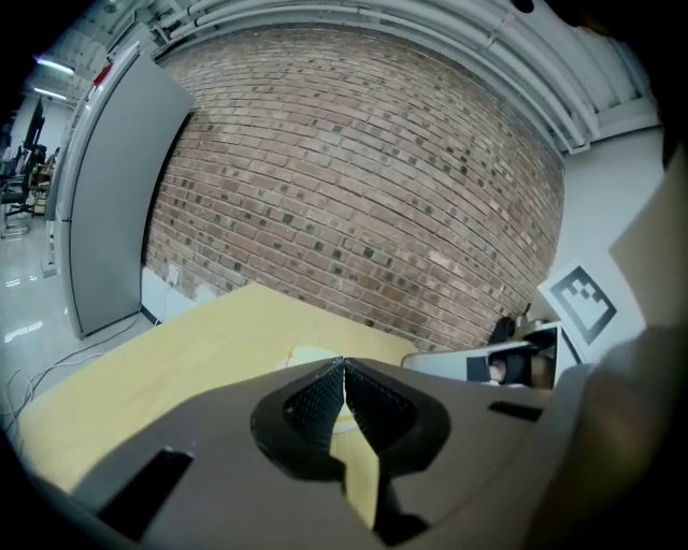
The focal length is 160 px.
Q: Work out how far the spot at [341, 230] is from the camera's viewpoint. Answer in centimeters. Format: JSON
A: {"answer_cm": 69.5}
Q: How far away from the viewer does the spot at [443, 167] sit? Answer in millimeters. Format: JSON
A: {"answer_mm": 631}
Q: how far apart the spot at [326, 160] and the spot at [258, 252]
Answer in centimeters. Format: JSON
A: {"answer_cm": 53.2}
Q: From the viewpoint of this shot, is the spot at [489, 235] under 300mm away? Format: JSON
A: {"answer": false}
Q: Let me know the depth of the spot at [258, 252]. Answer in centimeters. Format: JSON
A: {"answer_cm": 72.0}
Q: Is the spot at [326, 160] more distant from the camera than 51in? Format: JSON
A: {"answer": false}
